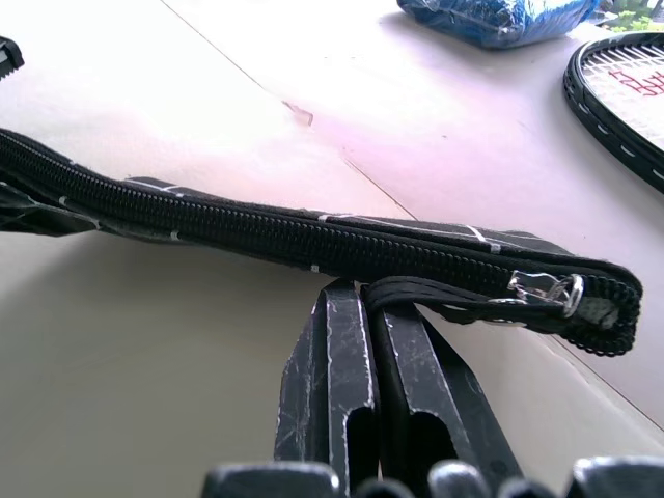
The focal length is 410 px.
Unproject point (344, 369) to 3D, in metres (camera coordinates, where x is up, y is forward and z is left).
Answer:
(-0.018, 0.061, -0.003)

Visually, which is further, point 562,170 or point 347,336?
point 562,170

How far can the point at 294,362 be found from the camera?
0.215 feet

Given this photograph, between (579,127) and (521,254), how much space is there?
0.813ft

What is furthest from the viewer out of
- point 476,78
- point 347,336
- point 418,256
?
point 476,78

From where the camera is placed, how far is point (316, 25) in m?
0.379

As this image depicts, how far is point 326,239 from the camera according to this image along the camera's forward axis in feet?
0.312

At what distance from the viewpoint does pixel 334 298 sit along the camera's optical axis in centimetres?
7.6

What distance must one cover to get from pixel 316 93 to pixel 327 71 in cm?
3.8

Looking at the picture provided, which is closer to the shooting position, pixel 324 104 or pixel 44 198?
pixel 44 198

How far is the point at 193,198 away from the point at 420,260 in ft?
0.201

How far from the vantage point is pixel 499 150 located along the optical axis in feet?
0.839

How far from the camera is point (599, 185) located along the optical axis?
0.780 feet

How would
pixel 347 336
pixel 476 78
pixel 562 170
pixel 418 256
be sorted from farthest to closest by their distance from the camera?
1. pixel 476 78
2. pixel 562 170
3. pixel 418 256
4. pixel 347 336

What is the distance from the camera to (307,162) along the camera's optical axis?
0.233 metres

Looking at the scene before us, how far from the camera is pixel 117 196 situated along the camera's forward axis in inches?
4.51

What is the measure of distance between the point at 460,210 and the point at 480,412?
0.168 meters

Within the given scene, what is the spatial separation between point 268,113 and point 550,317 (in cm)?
23.2

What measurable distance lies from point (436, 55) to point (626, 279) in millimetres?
311

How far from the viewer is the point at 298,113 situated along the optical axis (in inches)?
10.74

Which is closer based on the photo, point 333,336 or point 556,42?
point 333,336

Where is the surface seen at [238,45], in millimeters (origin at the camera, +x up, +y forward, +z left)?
(173, 345, 75)

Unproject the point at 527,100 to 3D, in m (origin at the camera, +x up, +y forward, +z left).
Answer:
(0.110, 0.301, -0.149)
